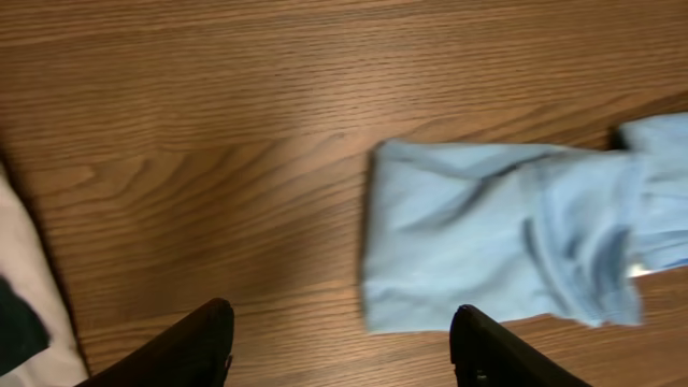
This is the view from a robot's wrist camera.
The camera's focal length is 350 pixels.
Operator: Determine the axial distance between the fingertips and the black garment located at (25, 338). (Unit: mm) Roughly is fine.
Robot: 98 millimeters
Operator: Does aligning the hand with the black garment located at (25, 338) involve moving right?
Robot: no
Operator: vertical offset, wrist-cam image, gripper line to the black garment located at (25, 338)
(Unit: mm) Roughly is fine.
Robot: down by 121 millimeters
